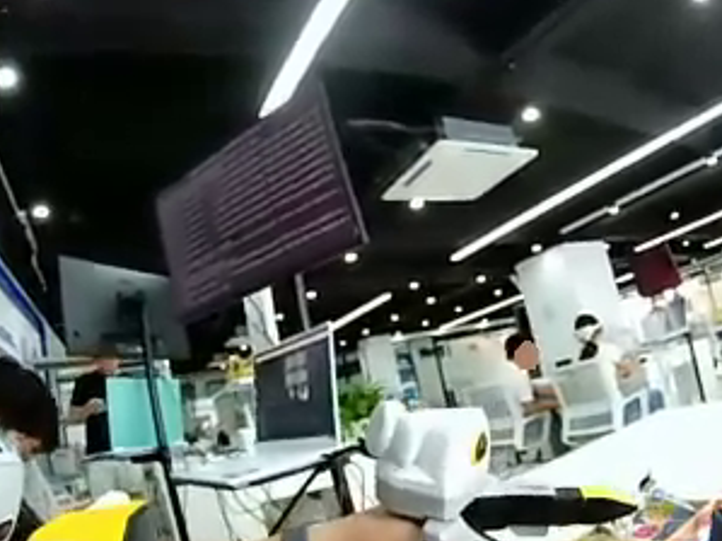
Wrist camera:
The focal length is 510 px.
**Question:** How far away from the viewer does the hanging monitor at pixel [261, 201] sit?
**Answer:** Roughly 1.11 metres.

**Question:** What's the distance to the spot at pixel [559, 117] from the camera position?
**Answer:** 3.75 metres, roughly.

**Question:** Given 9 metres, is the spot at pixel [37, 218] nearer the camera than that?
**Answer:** yes

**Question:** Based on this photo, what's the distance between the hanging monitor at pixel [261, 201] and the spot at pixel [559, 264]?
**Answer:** I'd say 4.77 metres.

